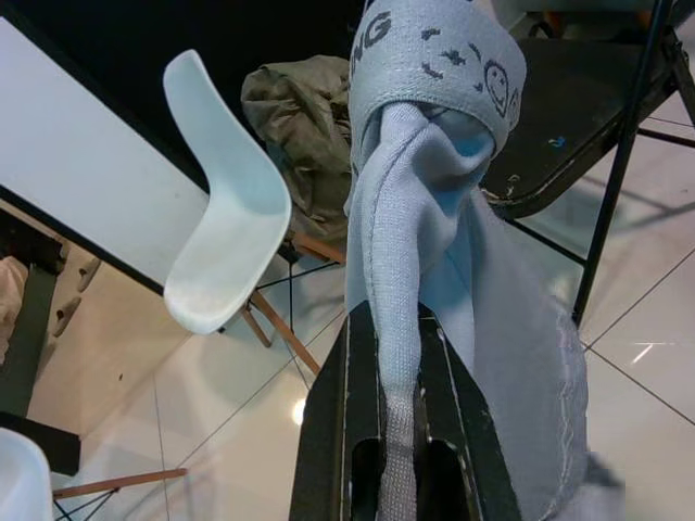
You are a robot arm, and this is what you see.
From the camera's viewpoint, the closer of point <640, 319> and point <232, 191> is point <640, 319>.
The camera is separated from point <659, 308> by 0.842 m.
Out of point <55, 38> and point <125, 248>, closest to the camera is point <55, 38>.
The scene depth at point <384, 80> is 0.122 m.
The distance from the camera to point <396, 163> is 0.093 m.
